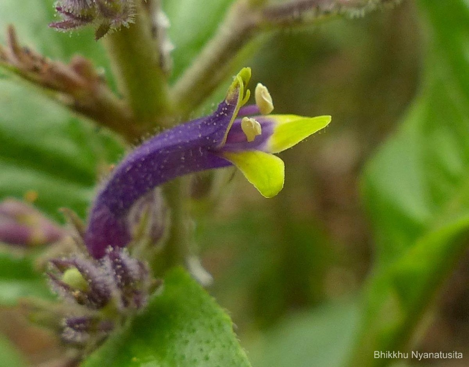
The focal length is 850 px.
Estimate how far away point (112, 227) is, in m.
0.060
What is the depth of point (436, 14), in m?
0.078
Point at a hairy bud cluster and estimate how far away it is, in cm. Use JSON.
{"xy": [99, 292], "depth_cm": 5.6}
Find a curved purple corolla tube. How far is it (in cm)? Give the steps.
Pixel: (199, 156)
Edge pixels: (88, 220), (328, 117)
Size in the image = sqrt((328 - 88)^2 + (220 - 117)^2) = 261 px
Real size ≈ 1.7 cm
Depth = focal length * real size / size in the image = 850 * 1.7 / 261 = 5.5 cm
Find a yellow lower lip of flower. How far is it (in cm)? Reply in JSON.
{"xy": [260, 170], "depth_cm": 5.4}
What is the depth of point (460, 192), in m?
0.080
